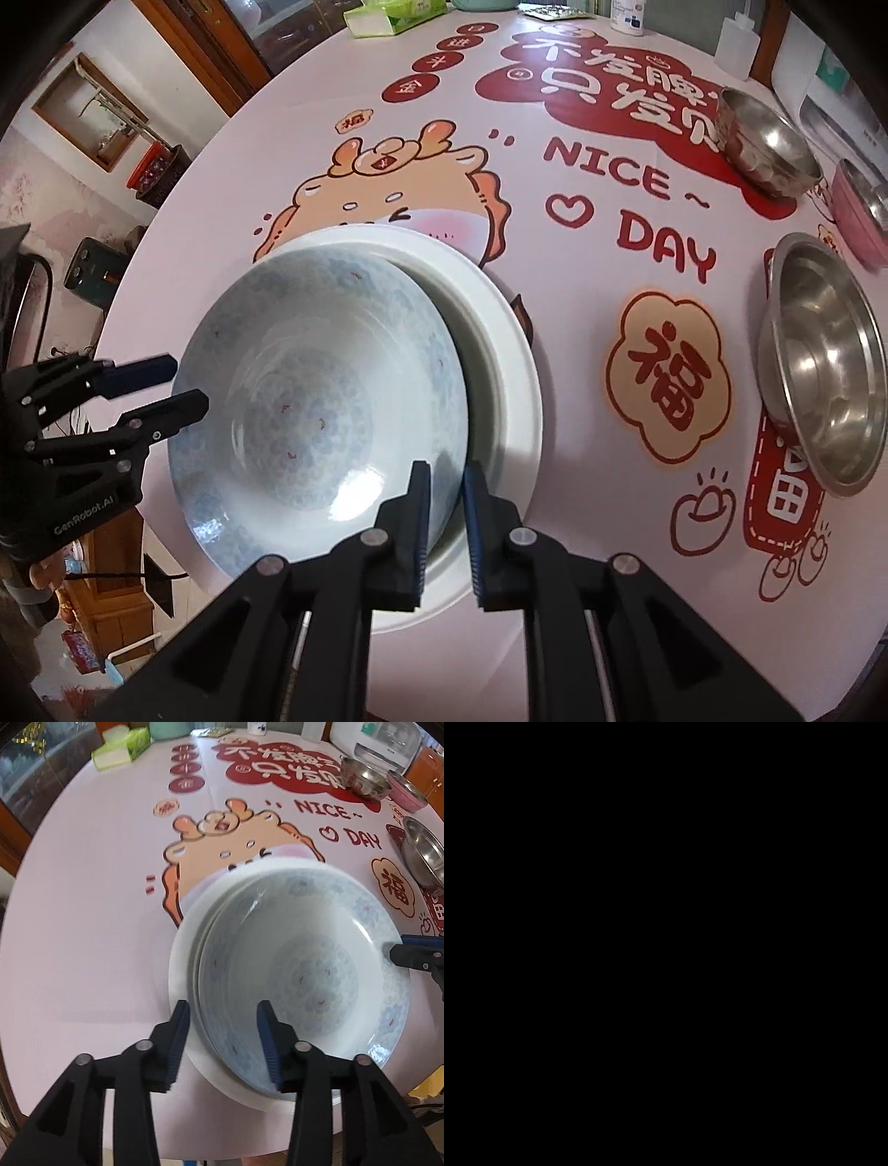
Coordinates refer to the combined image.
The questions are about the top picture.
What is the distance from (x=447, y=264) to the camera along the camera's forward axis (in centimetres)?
16.3

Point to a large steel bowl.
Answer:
[827,361]

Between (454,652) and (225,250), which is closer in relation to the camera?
(454,652)

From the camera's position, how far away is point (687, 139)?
0.176 m

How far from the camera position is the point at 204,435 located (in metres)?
0.167

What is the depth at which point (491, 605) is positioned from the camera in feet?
0.220

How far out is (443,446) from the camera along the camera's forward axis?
134 millimetres

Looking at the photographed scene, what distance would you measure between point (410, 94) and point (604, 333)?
282 millimetres

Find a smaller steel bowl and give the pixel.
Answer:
(765,144)

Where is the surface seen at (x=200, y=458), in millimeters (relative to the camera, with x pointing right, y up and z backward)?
(-149, -46, -163)

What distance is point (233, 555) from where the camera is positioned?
0.144 metres

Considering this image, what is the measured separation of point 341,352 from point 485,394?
75mm

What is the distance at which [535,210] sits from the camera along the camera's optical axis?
0.596 ft

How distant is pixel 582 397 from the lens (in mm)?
156

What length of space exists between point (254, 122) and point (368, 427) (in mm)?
426

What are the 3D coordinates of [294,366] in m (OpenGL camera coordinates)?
(-0.082, 0.009, -0.170)

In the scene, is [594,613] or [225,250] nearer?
[594,613]

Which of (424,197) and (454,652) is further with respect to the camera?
(424,197)

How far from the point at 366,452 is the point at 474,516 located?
76mm

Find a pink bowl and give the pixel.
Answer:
(860,205)
